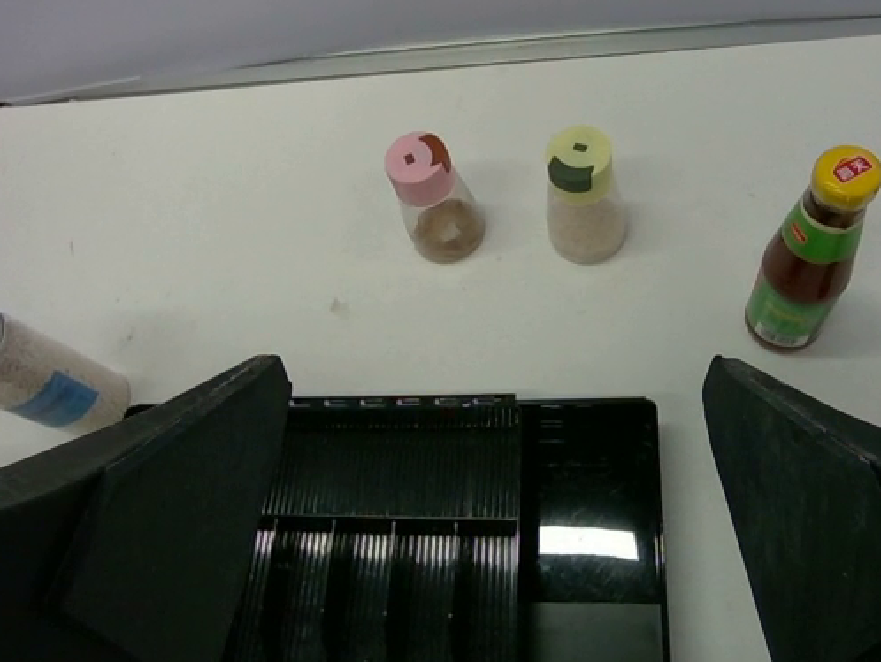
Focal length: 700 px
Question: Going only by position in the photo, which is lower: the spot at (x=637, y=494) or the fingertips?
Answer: The spot at (x=637, y=494) is lower in the photo.

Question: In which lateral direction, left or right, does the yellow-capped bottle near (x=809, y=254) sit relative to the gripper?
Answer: Right, as far as I can tell.

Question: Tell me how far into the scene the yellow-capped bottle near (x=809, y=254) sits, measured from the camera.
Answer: The yellow-capped bottle near (x=809, y=254) sits about 0.394m away.

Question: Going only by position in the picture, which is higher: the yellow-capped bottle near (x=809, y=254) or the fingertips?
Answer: The yellow-capped bottle near (x=809, y=254) is higher in the picture.

